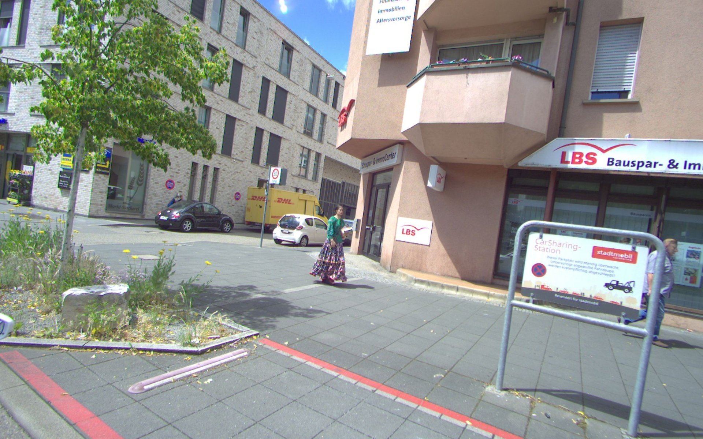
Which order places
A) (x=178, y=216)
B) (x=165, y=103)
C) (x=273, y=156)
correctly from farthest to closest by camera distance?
(x=273, y=156)
(x=178, y=216)
(x=165, y=103)

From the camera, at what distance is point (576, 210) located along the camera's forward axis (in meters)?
8.33

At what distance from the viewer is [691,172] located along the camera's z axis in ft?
22.0

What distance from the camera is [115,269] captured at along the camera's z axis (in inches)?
267

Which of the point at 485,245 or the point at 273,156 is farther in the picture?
the point at 273,156

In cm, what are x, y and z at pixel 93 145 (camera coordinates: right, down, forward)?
(-359, -111, 499)

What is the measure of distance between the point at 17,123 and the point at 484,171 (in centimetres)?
2298

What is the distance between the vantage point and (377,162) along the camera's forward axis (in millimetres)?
11837

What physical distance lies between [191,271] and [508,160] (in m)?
7.23

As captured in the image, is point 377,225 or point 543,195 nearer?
point 543,195

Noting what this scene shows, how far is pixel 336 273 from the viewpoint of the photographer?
7.35 m

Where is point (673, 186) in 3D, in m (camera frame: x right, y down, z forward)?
(6.52, -0.83, 7.35)

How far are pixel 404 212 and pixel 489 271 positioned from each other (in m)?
2.69

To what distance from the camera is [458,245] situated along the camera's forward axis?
9281mm

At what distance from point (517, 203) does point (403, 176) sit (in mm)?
3001

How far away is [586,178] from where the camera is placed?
26.4 ft

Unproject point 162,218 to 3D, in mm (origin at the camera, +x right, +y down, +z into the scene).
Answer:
(-8974, -483, 16953)

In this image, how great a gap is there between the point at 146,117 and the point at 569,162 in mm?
7910

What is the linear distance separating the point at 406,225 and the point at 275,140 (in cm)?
1971

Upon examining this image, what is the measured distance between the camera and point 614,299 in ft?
10.2

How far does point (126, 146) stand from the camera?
5.23 meters

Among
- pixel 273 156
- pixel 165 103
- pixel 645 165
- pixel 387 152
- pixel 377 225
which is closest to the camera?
pixel 165 103

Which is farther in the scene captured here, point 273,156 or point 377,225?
point 273,156
